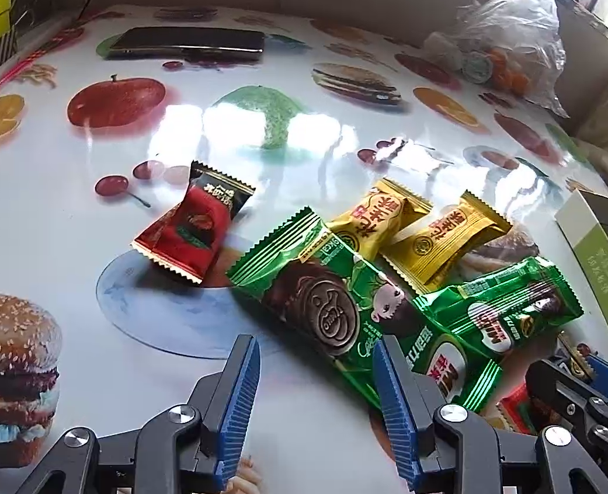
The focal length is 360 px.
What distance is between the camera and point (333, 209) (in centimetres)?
20.8

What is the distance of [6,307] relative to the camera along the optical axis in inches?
4.99

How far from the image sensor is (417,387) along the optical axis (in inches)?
3.46

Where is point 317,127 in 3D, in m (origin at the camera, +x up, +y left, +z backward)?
(0.090, -0.010, -0.260)

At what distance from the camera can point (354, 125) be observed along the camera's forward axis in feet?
0.897

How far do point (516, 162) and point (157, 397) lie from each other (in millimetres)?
362

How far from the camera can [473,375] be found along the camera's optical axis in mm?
143

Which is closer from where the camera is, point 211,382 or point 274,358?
point 211,382

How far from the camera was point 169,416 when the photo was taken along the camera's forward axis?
76 mm

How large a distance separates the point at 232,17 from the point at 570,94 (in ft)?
2.269

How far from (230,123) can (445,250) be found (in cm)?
16.8

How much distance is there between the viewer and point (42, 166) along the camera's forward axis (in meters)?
0.183

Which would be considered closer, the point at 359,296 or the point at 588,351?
the point at 359,296

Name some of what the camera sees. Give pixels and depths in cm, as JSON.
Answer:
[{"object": "fruit-and-burger print tablecloth", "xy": [24, 225], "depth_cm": 15.5}, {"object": "green Milo wafer packet", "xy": [316, 295], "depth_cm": 15.2}]

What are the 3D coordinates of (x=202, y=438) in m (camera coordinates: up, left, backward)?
(-0.044, 0.024, -0.072)

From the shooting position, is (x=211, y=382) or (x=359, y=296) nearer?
(x=211, y=382)

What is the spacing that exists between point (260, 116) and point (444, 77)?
0.989ft

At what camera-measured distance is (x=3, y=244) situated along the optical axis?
0.476 ft
